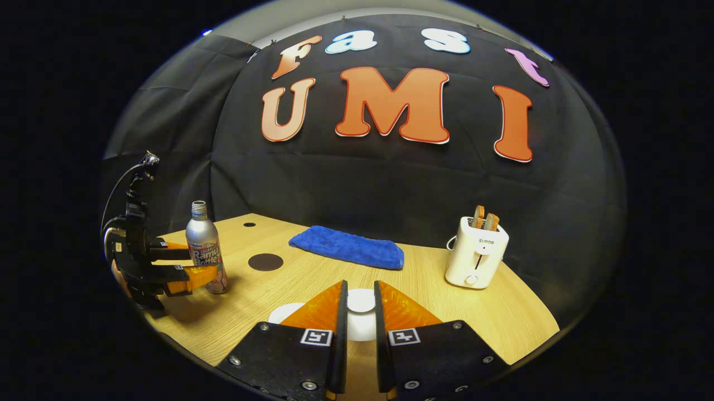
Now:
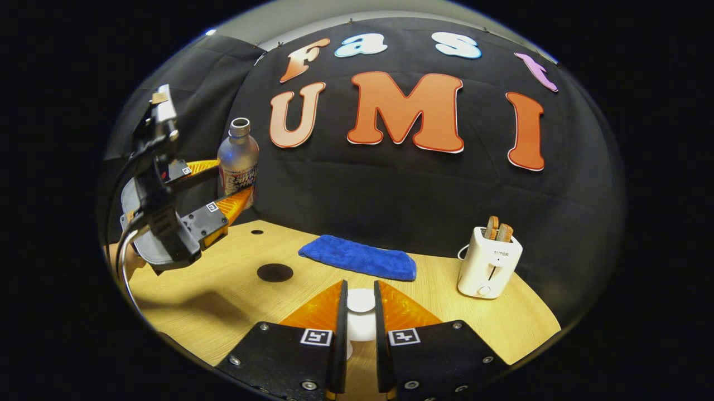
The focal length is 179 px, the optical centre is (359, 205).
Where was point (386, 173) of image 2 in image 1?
[373, 164]
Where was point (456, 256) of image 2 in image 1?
[445, 246]
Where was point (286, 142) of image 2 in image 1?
[277, 136]
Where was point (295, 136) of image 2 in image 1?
[286, 130]
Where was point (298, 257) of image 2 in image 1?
[288, 247]
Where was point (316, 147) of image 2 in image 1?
[305, 140]
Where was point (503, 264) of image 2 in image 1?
[489, 253]
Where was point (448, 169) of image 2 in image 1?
[435, 160]
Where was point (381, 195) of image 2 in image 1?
[369, 186]
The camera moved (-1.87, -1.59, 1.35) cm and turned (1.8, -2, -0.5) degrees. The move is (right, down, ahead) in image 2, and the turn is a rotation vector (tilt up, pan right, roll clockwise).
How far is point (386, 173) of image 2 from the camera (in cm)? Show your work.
Same point in image 1: (373, 164)
Lens distortion: small
Without the rotation = (373, 164) rotated by (-1.8, 2, 0.5) degrees = (380, 170)
Parallax in x = 380 - 386 = -6 px, too small to triangulate
Estimated depth ~ 55.5 cm
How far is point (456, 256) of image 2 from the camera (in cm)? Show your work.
Same point in image 1: (445, 246)
Lens distortion: too large to triangulate
Estimated depth ~ 53.2 cm
